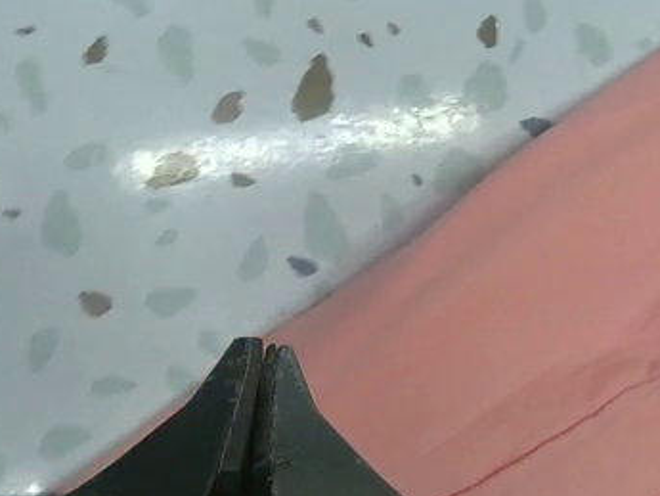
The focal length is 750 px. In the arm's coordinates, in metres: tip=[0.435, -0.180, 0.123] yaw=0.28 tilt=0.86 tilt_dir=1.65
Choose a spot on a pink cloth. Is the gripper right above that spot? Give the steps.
Pink cloth: pixel (651, 324)
Spot straight below the gripper: (200, 303)
Offset right in the image ~ 0.183 m
Offset up in the image ~ -0.011 m
Image right, in the arm's axes = (cos(yaw), sin(yaw)) = (cos(0.28), sin(0.28)) = (0.961, 0.276)
Image up, in the arm's axes = (-sin(yaw), cos(yaw)) = (-0.276, 0.961)
Move = offset right * image right + offset up * image up = 0.183 * (0.961, 0.276) + (-0.011) * (-0.276, 0.961) = (0.179, 0.040) m
New position = tip + move = (0.435, -0.180) + (0.179, 0.040) = (0.614, -0.140) m
Distance to move = sqrt(0.179**2 + 0.040**2) = 0.183 m
Lined up (within 0.02 m)? 0.183 >= 0.02, so no
